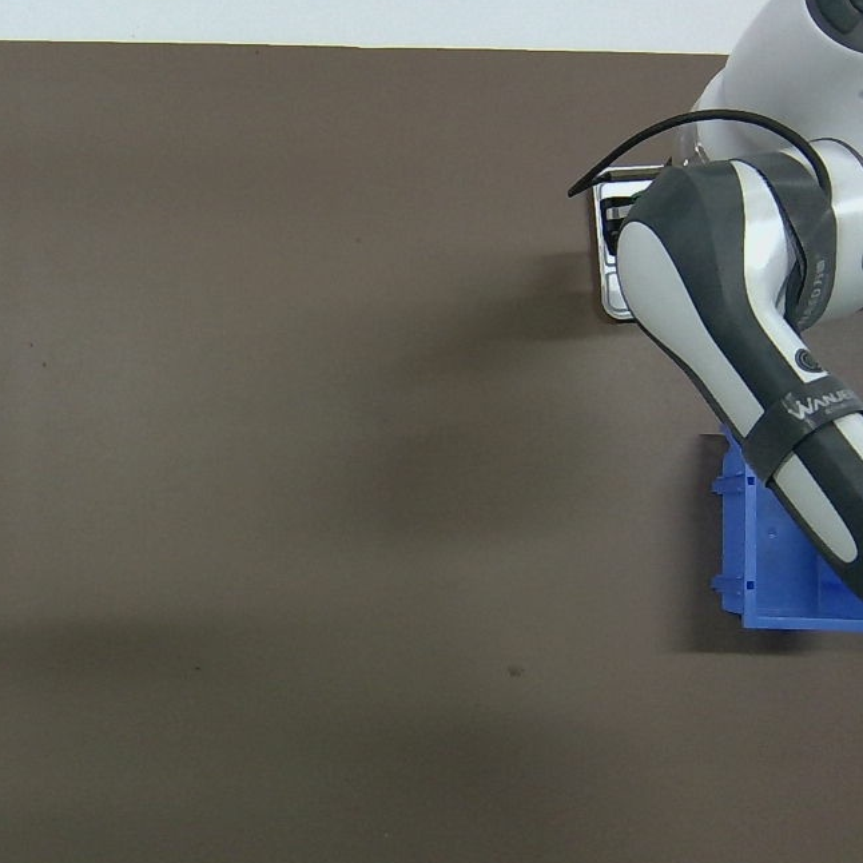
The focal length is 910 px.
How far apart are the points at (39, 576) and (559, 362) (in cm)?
52.2
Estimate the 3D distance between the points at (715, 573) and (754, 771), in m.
0.184
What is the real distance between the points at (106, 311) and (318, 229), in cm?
21.7
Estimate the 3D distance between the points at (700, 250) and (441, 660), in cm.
49.3
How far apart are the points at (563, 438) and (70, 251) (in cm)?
49.9
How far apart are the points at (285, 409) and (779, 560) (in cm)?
47.9
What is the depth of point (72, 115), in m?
0.881
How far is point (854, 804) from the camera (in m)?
0.829
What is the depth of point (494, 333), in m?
0.866
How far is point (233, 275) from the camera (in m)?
0.872
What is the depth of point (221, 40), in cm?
88.5
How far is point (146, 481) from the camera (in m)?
0.849
